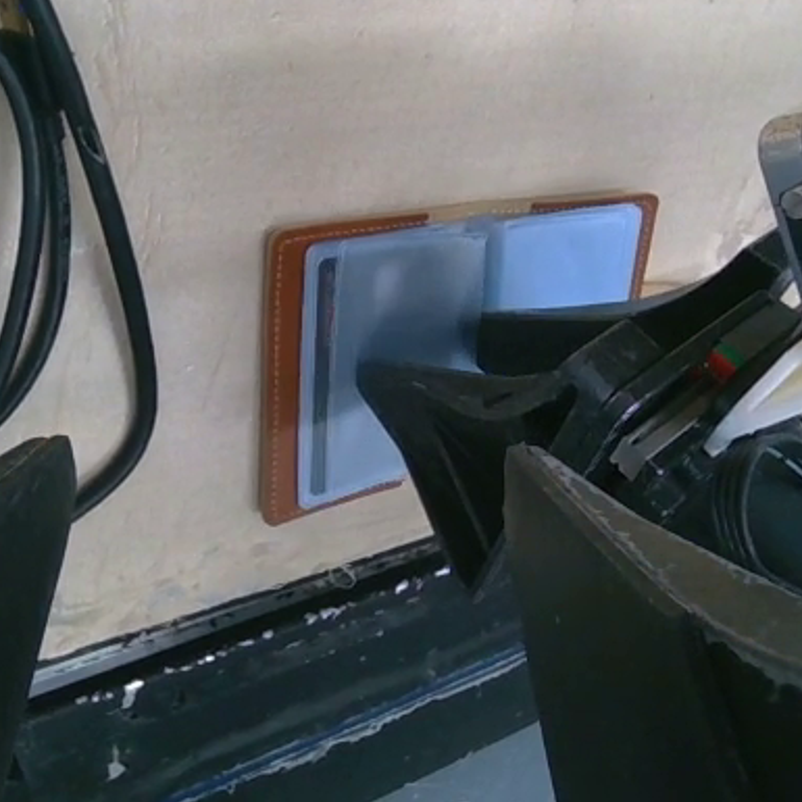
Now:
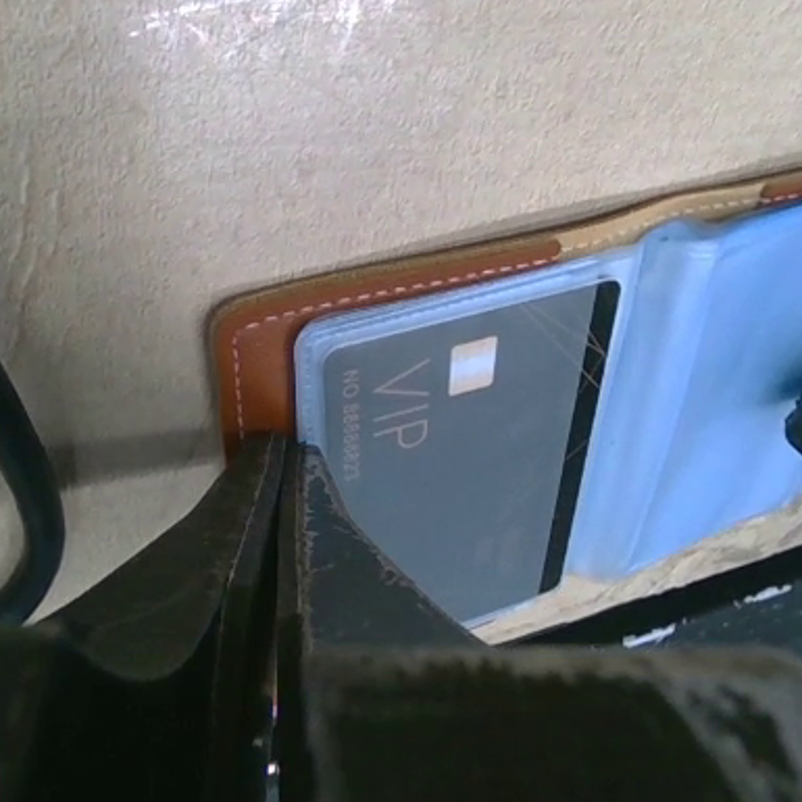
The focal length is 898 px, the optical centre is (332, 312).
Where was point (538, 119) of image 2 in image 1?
[377, 178]
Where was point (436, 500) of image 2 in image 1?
[354, 398]
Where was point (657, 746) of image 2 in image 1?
on the gripper
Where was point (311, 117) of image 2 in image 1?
[272, 177]
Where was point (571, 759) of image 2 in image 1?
on the gripper
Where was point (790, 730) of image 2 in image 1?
on the gripper
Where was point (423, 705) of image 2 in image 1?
on the gripper
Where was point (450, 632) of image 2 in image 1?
on the gripper
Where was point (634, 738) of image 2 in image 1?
on the gripper
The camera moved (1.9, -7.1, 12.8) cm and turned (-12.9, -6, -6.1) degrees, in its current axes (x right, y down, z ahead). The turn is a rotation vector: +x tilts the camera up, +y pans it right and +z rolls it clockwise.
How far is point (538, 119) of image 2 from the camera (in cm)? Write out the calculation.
In image 1: (377, 178)
Lens distortion: small
With the camera's turn undone = (377, 178) rotated by (12.9, 6, 6.1) degrees = (505, -31)
Disparity in y = -31 - 119 = -150 px
Pixels from centre = -31 - 312 = -343 px
Depth = (focal length * move down - pixels from centre * move ahead) / disparity = (898 * (-7.1) - (-343) * 12.8) / (-150) = (-6375.8 - (-4390.4)) / (-150) = -1985.4 / (-150) = 13.2 cm
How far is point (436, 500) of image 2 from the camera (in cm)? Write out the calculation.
In image 1: (354, 398)
Lens distortion: small
With the camera's turn undone = (354, 398) rotated by (12.9, 6, 6.1) degrees = (451, 202)
Disparity in y = 202 - 500 = -298 px
Pixels from centre = 202 - 312 = -110 px
Depth = (focal length * move down - pixels from centre * move ahead) / disparity = (898 * (-7.1) - (-110) * 12.8) / (-298) = (-6375.8 - (-1408)) / (-298) = -4967.8 / (-298) = 16.7 cm
